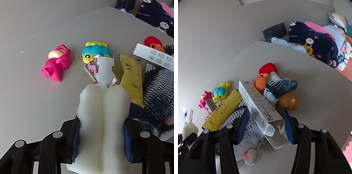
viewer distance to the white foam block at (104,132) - 0.093 metres.
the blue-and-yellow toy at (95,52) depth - 0.222 metres.
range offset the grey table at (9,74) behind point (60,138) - 0.145 metres.
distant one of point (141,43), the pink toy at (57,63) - Point (141,43).
